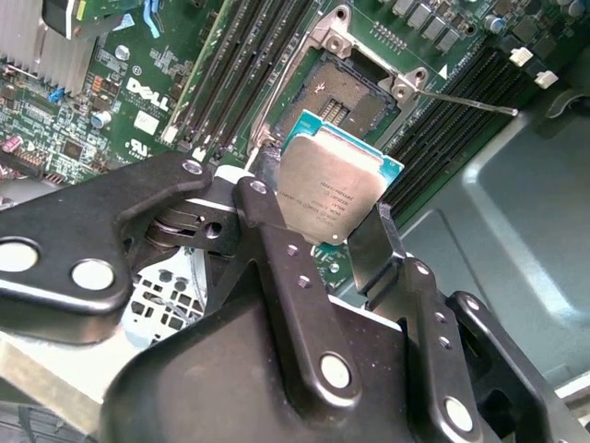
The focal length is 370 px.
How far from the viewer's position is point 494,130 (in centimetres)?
22.4

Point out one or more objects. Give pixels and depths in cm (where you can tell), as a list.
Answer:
- cpu [333, 189]: 14.6 cm
- thin wire lever [466, 101]

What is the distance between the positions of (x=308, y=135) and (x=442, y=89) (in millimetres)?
118

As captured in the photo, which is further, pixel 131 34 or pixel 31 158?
pixel 31 158

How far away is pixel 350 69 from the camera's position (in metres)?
0.204

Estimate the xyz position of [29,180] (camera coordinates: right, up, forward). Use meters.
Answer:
(-0.201, 0.030, 0.275)

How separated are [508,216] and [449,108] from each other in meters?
0.071

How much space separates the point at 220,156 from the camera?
228mm

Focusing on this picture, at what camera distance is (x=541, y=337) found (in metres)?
0.145

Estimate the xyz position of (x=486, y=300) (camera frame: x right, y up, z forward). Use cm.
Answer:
(9.3, -3.9, 17.6)

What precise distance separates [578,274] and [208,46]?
0.195m

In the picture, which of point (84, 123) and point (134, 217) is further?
point (84, 123)

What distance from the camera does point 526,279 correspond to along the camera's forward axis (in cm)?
16.4

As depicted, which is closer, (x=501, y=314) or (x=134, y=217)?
(x=134, y=217)

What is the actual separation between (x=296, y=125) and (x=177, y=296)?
235 millimetres

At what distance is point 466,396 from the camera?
7.3cm

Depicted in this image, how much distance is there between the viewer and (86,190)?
0.076 m

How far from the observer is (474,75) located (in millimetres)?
204
